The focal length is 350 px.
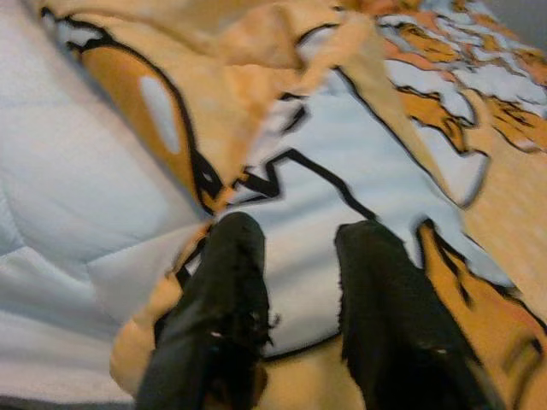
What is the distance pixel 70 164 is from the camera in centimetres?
20.6

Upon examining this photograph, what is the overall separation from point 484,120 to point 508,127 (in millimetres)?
41

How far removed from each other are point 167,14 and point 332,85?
0.128m

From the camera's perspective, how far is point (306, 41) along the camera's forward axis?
0.247 metres

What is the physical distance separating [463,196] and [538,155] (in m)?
0.167

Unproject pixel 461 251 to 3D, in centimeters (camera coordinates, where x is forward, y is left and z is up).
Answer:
(18.6, -10.3, -2.6)

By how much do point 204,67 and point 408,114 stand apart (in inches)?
8.36

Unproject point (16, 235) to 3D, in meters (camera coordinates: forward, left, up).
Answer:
(0.195, 0.142, -0.018)

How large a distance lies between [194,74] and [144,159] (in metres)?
0.064

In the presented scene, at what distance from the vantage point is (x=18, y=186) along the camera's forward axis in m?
0.197

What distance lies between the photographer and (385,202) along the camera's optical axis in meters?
0.179

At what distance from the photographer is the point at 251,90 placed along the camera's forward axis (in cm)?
23.5

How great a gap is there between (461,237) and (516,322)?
0.161 ft

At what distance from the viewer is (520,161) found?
355 millimetres

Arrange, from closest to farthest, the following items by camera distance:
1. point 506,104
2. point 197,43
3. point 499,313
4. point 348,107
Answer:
point 499,313
point 348,107
point 197,43
point 506,104

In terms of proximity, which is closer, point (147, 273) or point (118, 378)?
point (118, 378)

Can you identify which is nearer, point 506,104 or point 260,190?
point 260,190

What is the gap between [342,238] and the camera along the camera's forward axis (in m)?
0.097

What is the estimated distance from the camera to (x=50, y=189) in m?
0.199

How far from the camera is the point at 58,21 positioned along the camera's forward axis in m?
0.232

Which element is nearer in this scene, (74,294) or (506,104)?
(74,294)

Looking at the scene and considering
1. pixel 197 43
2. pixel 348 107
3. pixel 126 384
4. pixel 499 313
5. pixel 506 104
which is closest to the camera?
pixel 126 384

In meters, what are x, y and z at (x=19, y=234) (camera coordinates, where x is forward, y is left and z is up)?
(0.195, 0.141, -0.018)
